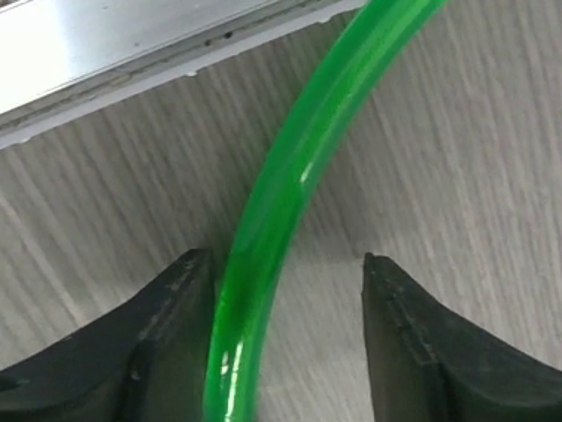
Seen from the camera, the spot at pixel column 325, row 254 lies further off than the spot at pixel column 403, row 366 by about 6 cm.
The estimated depth of the spot at pixel column 133, row 360 from the camera is 8 cm.
Seen from the camera, the spot at pixel column 139, row 298 lies at a depth of 11 cm.
By my estimate, the spot at pixel column 413, row 58 is 14 cm from the camera.
